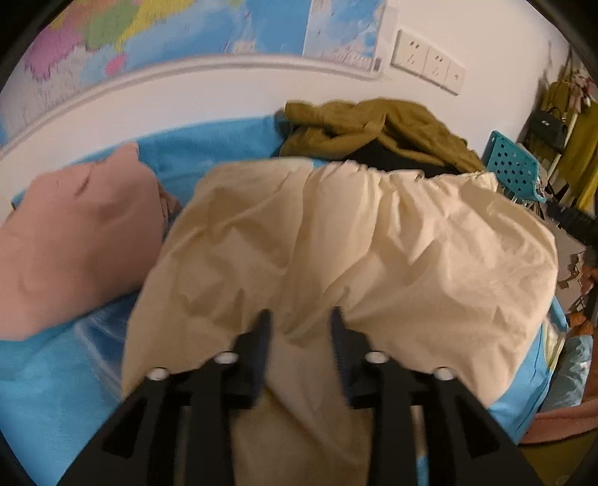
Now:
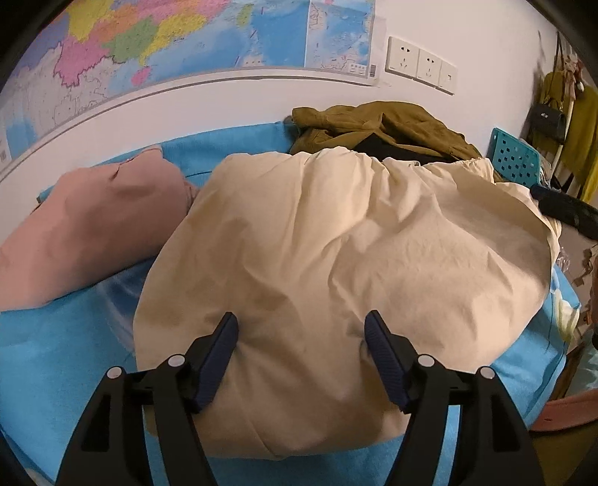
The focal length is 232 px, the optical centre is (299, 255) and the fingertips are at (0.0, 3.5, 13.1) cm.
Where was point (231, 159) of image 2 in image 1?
[225, 169]
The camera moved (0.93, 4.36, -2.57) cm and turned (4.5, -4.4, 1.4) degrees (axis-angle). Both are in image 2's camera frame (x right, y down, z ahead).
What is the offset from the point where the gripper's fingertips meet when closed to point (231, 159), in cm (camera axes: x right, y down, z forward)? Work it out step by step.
In image 1: (225, 169)
Lens distortion: too large to triangulate
Estimated depth ≈ 19.3 cm
Right of the camera ≈ -6.2 cm
Down from the camera ≈ -8.8 cm
From the fingertips = (right, down, depth) − fingertips = (-6.2, -8.8, 19.3) − (0.0, 3.5, 13.1) = (-6.2, -12.3, 6.2) cm
Would the fingertips close on that exact spot? no
